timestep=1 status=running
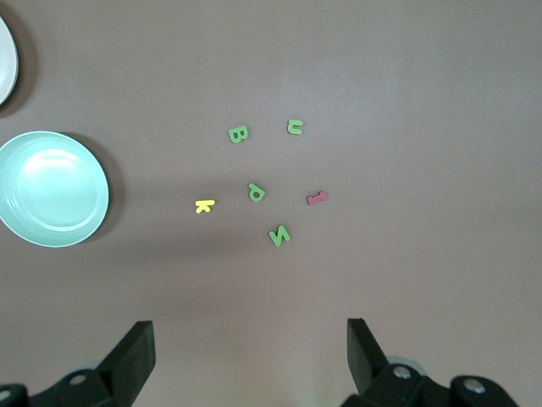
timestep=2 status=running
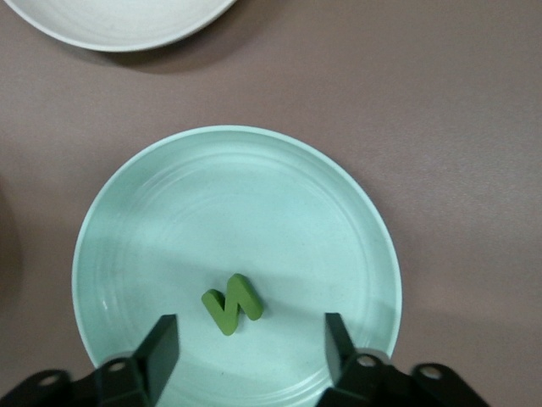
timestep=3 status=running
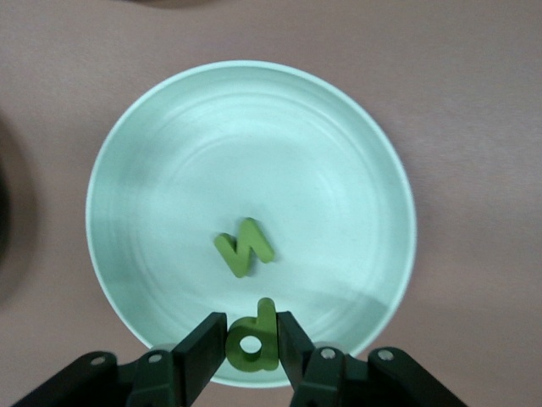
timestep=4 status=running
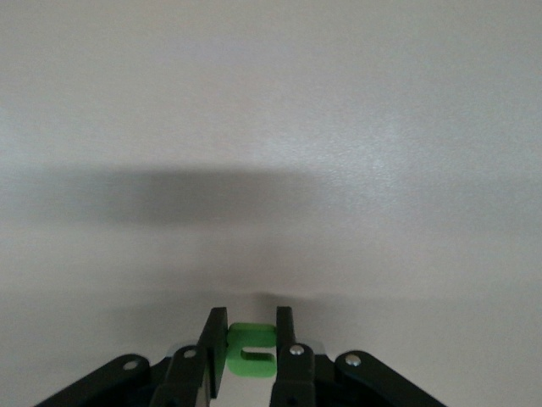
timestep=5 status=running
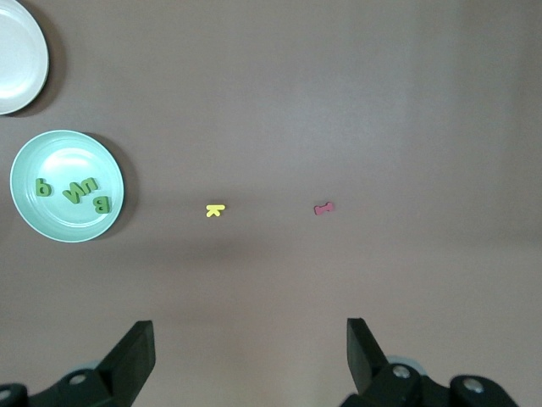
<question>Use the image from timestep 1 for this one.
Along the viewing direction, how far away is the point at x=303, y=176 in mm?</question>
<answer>575mm.</answer>
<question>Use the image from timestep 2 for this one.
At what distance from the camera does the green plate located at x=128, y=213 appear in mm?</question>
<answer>209mm.</answer>
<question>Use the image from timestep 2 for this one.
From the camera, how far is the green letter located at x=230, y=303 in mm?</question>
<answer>207mm.</answer>
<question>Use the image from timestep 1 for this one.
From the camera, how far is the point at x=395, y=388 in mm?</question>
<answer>96mm.</answer>
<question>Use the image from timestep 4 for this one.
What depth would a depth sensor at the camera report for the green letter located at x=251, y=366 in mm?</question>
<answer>150mm.</answer>
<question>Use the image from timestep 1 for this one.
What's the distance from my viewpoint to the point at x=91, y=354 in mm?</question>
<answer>636mm.</answer>
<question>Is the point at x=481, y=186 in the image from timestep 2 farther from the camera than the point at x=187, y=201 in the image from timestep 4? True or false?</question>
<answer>True.</answer>
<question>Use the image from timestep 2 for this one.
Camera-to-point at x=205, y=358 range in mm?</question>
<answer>220mm.</answer>
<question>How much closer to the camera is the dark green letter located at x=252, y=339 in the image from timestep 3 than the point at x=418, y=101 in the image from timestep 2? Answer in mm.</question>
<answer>52mm.</answer>
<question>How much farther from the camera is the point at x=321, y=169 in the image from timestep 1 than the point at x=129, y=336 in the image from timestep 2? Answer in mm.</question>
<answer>355mm.</answer>
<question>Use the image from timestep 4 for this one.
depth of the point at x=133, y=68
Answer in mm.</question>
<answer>165mm.</answer>
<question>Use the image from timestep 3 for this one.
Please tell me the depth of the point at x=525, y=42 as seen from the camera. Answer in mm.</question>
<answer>182mm.</answer>
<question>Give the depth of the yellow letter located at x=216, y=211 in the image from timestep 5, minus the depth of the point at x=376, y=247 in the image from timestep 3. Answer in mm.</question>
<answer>392mm.</answer>
